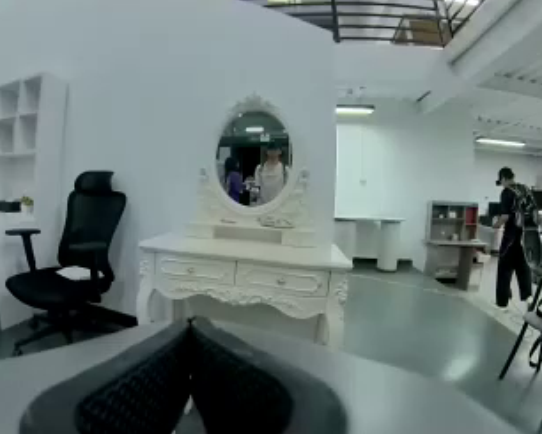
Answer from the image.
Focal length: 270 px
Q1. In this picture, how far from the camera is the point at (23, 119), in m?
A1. 1.35

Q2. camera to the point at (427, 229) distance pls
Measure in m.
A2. 4.08

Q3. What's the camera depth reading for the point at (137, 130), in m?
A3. 1.53

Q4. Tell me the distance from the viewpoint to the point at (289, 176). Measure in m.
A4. 1.50

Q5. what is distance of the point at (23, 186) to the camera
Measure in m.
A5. 1.54

